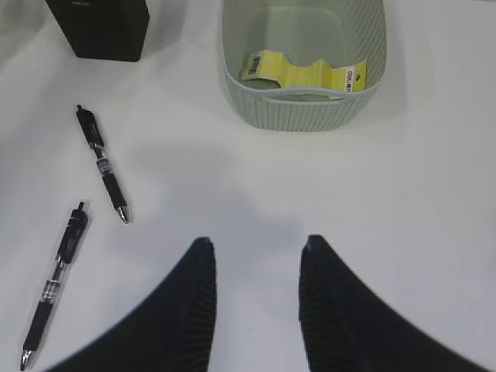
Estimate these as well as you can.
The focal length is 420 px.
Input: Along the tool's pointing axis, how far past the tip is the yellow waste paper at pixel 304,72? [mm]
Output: roughly 373mm
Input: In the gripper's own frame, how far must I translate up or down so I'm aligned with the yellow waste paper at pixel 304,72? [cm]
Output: down by 3.3cm
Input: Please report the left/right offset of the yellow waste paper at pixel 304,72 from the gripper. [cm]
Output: right by 6.2cm
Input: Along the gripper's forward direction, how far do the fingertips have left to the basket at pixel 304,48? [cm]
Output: roughly 40.7cm
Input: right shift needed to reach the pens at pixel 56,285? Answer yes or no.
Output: no
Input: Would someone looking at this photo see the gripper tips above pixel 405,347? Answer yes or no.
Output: yes
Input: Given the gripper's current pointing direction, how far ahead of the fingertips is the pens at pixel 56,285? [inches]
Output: roughly 7.8in
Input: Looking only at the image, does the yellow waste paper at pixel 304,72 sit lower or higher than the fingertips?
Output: higher
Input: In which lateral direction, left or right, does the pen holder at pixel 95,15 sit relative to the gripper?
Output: left
